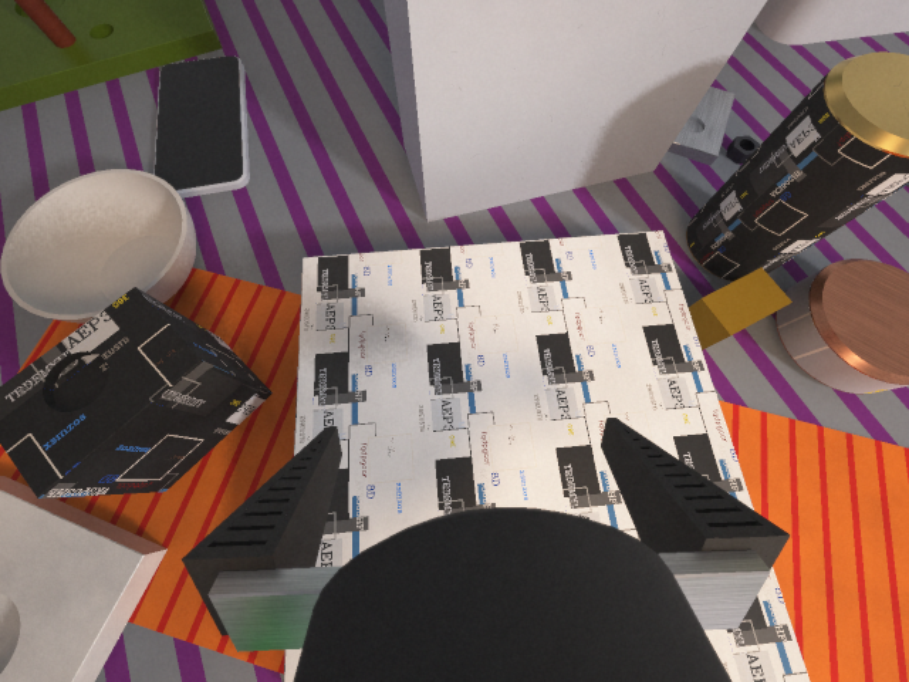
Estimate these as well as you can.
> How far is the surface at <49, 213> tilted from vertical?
13 degrees
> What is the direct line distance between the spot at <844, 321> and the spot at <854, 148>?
11 centimeters
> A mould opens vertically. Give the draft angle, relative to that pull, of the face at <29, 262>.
18 degrees
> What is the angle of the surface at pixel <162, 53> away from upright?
1 degree
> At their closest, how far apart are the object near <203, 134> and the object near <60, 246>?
2 centimeters
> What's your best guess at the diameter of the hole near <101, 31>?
2 centimeters
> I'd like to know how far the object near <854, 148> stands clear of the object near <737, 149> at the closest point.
5 centimeters
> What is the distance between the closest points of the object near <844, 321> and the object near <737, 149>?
11 centimeters
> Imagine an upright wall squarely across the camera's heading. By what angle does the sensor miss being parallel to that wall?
70 degrees
